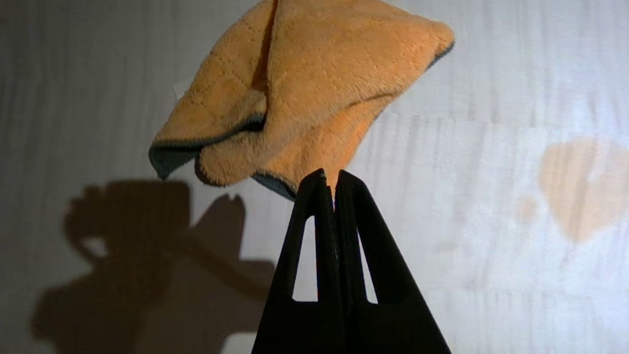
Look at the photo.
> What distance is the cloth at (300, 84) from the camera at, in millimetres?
Somewhere near 223 millimetres.
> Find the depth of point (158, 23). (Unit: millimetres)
Depth: 280 millimetres.
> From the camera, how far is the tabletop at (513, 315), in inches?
Depth: 12.9 inches.
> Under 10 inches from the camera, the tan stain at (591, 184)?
No
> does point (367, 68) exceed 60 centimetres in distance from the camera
No
